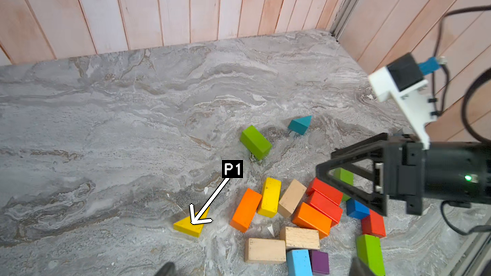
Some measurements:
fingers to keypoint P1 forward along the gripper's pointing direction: 18.8cm.
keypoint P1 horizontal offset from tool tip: 10.3cm left.
